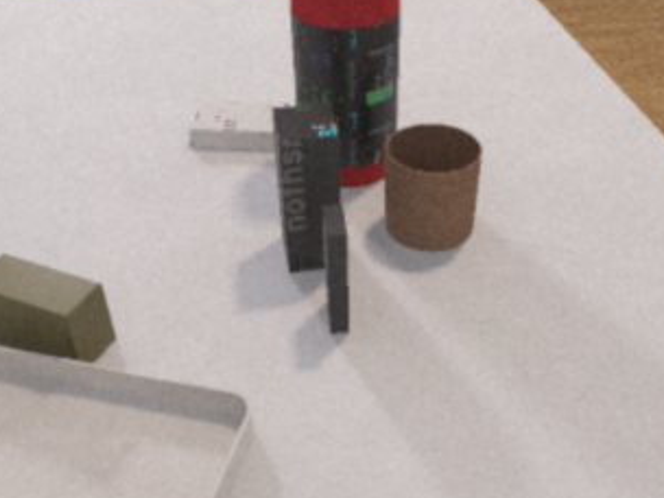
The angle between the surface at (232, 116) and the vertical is 90 degrees.
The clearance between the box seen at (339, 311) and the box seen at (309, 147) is 25mm.
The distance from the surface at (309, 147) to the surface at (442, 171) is 113mm.
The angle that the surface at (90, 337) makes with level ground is 90 degrees.
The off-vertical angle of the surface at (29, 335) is 0 degrees.
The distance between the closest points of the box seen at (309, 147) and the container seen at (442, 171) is 30mm.
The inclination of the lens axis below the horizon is 39 degrees.
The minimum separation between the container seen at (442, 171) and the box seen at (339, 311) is 54mm.
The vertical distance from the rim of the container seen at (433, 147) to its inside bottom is 48mm.
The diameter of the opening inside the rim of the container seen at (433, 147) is 51mm.
